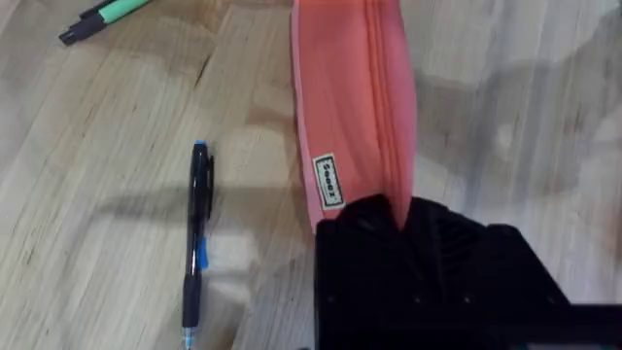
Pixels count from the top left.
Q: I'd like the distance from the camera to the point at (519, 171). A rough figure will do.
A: 32cm.
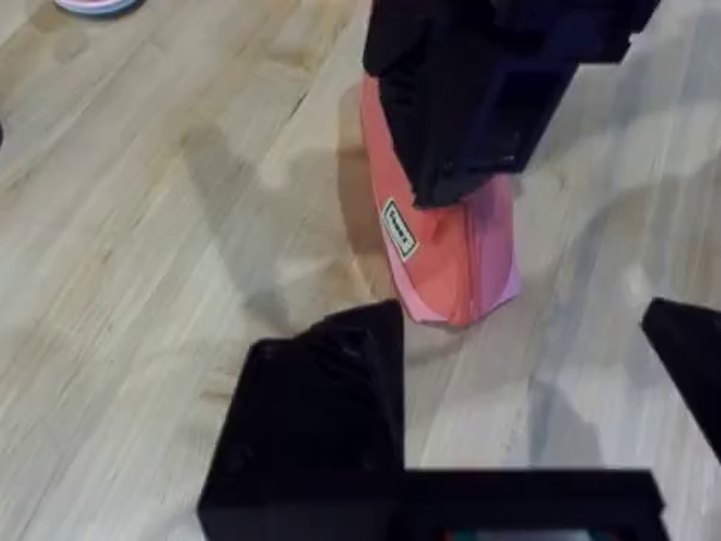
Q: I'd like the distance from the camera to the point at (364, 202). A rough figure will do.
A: 39cm.
